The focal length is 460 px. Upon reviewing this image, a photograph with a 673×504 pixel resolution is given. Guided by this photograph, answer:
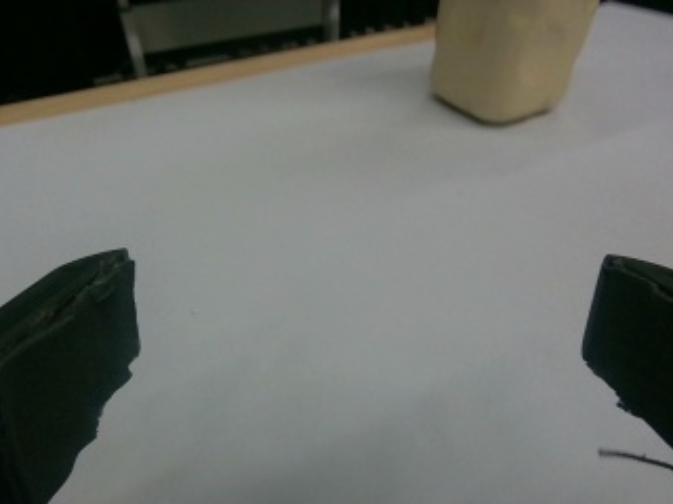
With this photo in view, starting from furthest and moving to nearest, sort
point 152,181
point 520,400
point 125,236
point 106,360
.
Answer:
point 152,181, point 125,236, point 520,400, point 106,360

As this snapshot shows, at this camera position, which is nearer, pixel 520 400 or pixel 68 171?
pixel 520 400

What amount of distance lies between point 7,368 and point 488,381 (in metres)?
0.163

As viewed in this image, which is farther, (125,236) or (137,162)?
(137,162)

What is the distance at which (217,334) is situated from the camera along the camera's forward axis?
0.628 ft

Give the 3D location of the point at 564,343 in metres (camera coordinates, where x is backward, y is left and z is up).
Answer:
(-0.193, -0.095, -0.038)

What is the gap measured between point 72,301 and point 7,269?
0.626ft

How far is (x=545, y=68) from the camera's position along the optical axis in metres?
0.314

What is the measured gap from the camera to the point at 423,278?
0.721ft

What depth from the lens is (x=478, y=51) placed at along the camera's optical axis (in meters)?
0.312

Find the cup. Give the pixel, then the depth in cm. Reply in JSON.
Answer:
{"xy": [510, 57], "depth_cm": 30.0}

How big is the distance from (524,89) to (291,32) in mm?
1657

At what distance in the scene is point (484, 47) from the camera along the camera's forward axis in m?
0.307

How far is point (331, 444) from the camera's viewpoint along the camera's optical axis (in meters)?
0.158

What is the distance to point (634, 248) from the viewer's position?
23.9cm

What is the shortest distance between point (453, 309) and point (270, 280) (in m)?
0.085

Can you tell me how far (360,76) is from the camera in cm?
40.8

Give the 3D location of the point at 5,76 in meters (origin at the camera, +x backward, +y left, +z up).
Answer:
(-1.417, 1.067, 0.566)
